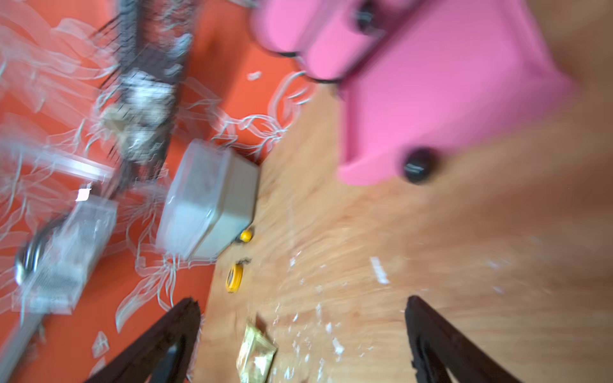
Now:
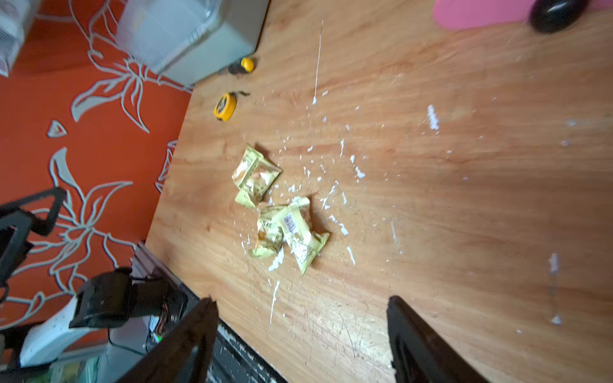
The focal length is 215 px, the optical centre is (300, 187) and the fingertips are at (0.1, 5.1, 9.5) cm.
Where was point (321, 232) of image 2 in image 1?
out of view
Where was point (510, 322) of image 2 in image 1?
out of view
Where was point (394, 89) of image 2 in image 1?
[344, 243]
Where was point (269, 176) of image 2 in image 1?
[265, 361]
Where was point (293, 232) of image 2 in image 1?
out of view
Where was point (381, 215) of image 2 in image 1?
out of view
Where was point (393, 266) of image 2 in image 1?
out of view
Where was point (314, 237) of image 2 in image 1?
out of view
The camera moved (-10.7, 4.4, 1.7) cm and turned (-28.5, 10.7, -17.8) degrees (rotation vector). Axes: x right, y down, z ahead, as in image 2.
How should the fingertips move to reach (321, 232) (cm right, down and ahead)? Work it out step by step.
In image 1: out of view, so can't triangulate
Depth: about 26.7 cm
Right of the camera: about 2.6 cm
Down from the camera: about 5.2 cm
Offset = (right, down, depth) - fingertips = (2.6, 5.2, 26.7) - (0.1, 5.1, 9.5) = (2.5, 0.1, 17.2) cm
Between the fingers? no
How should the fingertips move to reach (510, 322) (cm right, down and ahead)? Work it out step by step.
In image 1: out of view, so can't triangulate
Depth: about 14.9 cm
Right of the camera: about 14.6 cm
Down from the camera: about 8.8 cm
Offset = (right, down, depth) - fingertips = (14.6, 8.8, 14.9) - (0.1, 5.1, 9.5) = (14.5, 3.7, 5.4) cm
Between the fingers? no
